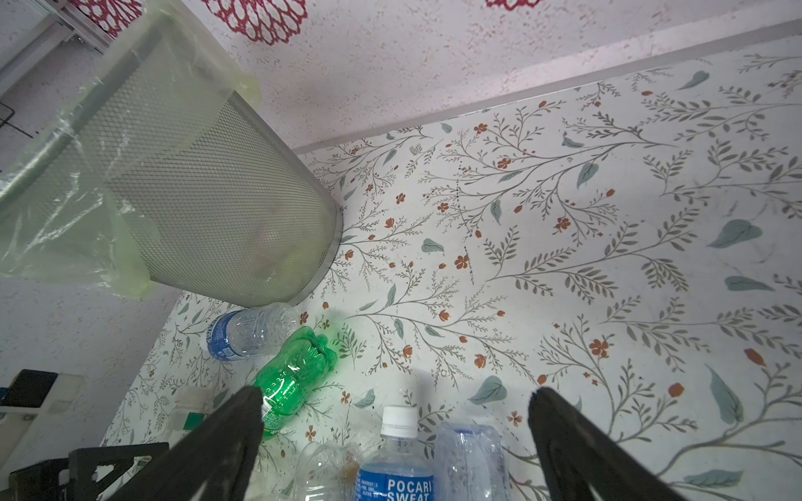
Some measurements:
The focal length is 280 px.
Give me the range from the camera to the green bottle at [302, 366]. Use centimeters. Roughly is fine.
Around 31 centimeters.
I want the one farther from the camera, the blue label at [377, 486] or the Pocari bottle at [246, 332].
My answer is the Pocari bottle.
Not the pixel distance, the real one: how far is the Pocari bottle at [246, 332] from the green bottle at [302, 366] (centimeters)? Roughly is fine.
About 10 centimeters apart.
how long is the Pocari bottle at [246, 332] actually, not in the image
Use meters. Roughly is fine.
Roughly 0.12 meters at its longest.
